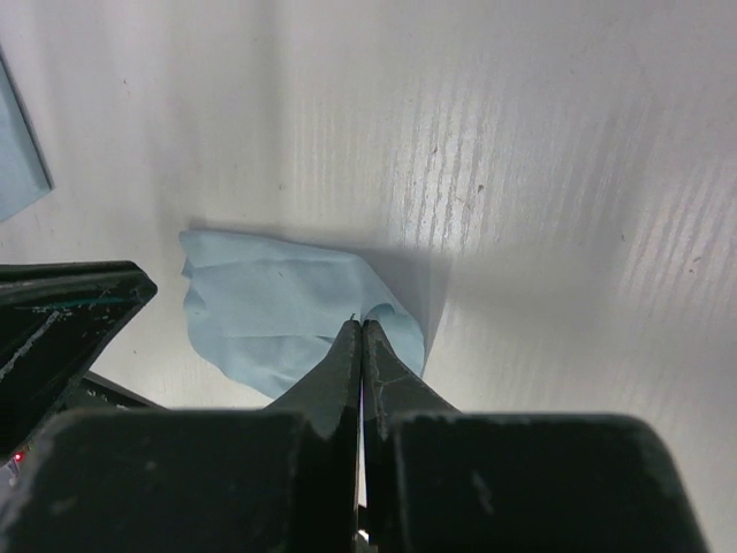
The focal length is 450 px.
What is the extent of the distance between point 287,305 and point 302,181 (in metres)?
0.06

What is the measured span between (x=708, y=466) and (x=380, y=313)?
11.9 centimetres

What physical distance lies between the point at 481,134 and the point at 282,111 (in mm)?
82

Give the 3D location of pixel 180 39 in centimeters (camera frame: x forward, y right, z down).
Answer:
(19.6, -8.3, -10.5)

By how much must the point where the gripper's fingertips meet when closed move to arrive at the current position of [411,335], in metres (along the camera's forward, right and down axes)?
(0.028, 0.019, 0.006)

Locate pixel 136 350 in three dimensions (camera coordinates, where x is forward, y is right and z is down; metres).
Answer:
(0.281, -0.146, 0.046)

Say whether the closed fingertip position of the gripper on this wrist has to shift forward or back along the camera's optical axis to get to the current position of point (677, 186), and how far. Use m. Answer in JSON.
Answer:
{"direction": "back", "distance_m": 0.025}

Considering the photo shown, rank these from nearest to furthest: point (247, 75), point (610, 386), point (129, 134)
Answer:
point (610, 386)
point (247, 75)
point (129, 134)

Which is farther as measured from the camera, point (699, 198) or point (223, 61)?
point (223, 61)

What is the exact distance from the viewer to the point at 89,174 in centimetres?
25.4

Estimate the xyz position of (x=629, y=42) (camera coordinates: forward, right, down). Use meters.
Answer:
(0.121, 0.071, -0.064)

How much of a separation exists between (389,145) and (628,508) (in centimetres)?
14.7

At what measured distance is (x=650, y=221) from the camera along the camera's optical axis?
0.13 meters

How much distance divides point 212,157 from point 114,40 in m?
0.08

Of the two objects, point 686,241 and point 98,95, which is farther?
point 98,95

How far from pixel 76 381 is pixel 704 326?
219mm

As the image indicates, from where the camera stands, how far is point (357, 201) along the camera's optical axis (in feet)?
0.58

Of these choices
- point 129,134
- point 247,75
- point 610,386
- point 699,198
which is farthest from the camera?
point 129,134

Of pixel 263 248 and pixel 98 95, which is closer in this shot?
pixel 263 248

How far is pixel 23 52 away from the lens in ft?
0.83

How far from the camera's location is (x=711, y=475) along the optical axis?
0.14 m

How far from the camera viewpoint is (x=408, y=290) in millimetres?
175

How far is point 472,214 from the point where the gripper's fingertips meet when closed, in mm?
54

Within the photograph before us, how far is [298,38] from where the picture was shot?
16.9 cm

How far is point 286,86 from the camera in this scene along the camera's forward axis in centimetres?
17.7

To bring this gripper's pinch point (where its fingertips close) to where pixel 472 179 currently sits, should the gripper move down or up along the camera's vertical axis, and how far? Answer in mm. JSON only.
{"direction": "up", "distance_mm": 50}

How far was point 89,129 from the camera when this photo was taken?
0.24 metres
